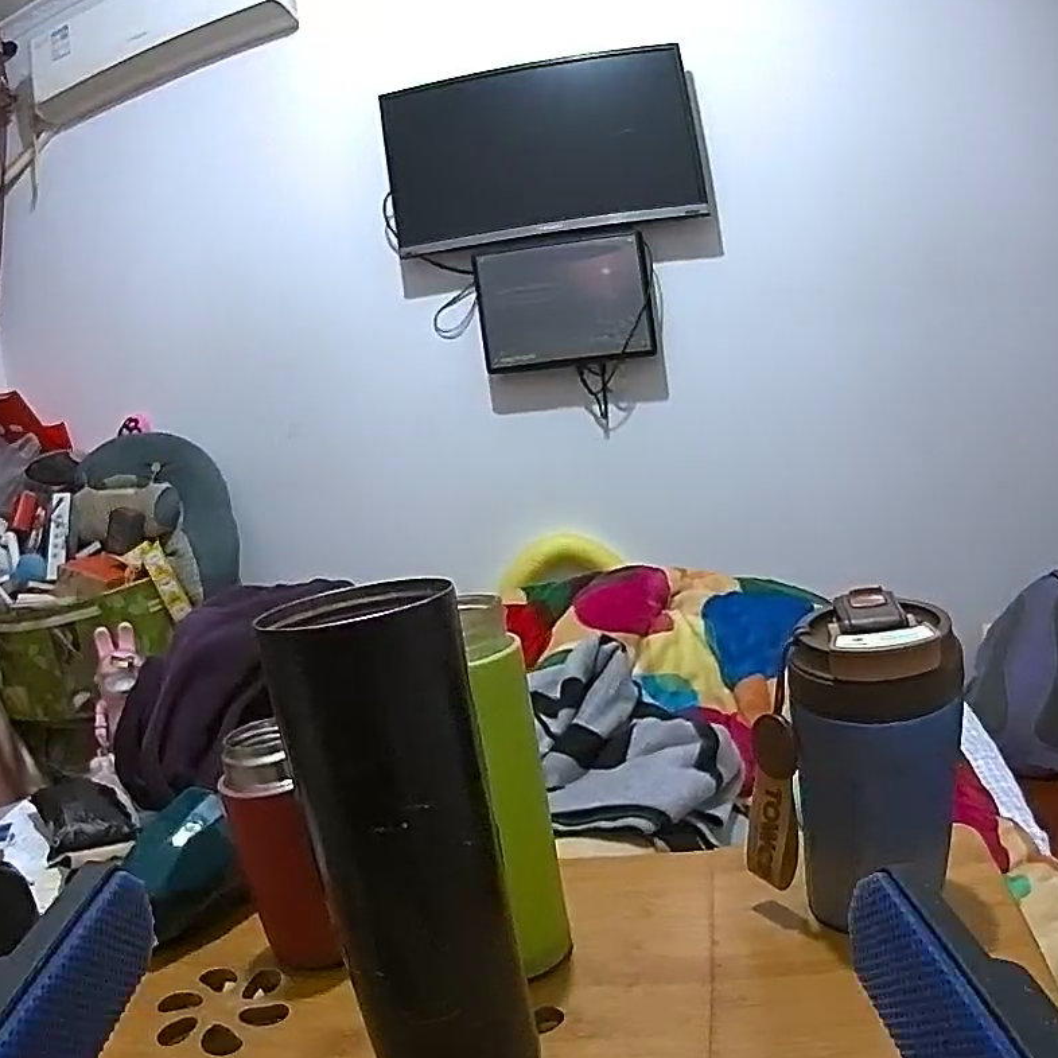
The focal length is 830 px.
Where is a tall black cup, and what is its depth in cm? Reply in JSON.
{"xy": [366, 666], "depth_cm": 23.1}
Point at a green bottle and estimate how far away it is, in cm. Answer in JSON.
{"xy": [494, 654], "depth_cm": 34.9}
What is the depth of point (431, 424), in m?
2.005
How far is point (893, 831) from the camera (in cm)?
33.5
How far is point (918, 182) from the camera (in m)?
1.555
